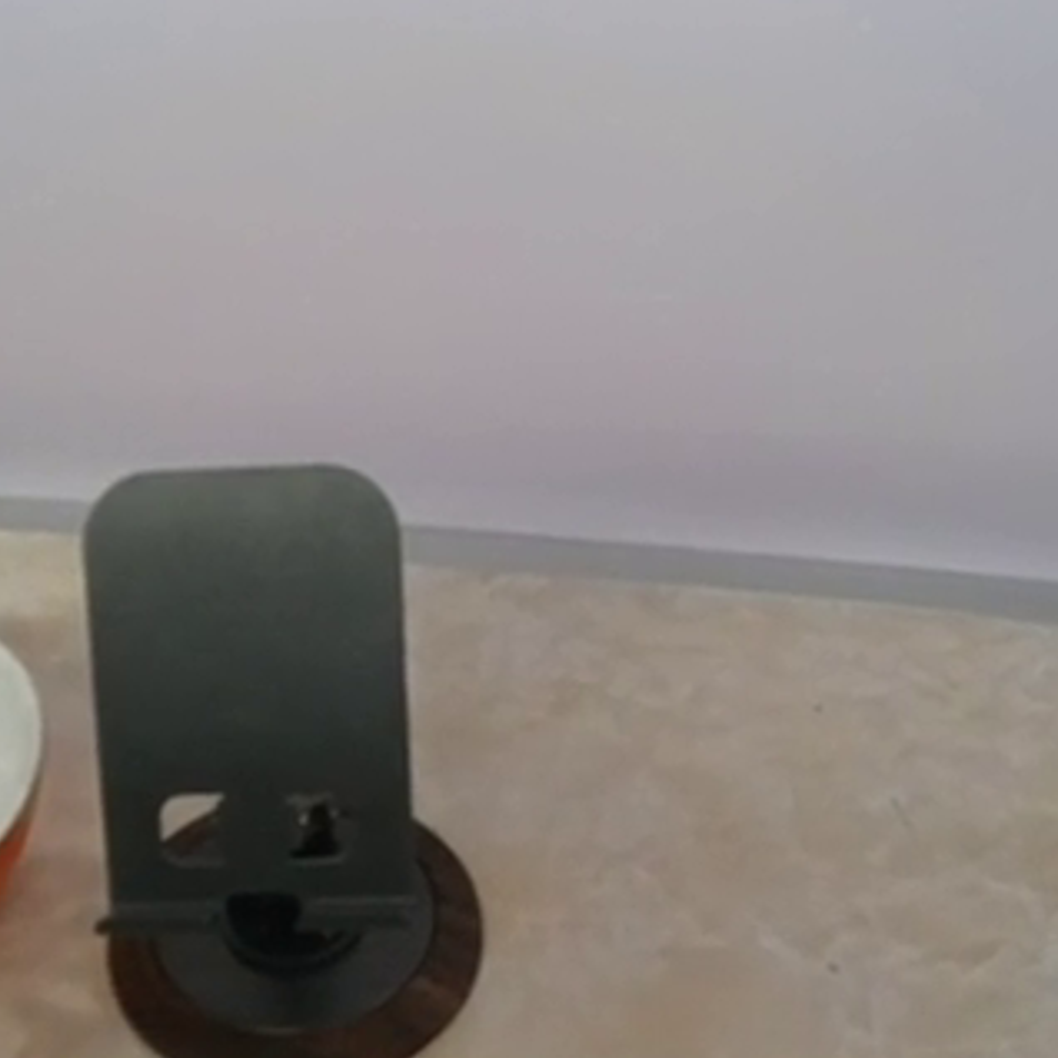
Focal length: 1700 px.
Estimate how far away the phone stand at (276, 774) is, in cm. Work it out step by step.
Physical size: about 6.7 cm
Endpoints: (101, 783), (407, 769)
Apparent size = sqrt((407 - 101)^2 + (783 - 769)^2) = 306 px
Depth = focal length * physical size / apparent size = 1700 * 6.7 / 306 = 37.2 cm
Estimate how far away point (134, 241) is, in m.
0.507
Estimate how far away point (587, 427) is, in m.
0.536
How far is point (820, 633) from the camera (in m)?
0.516
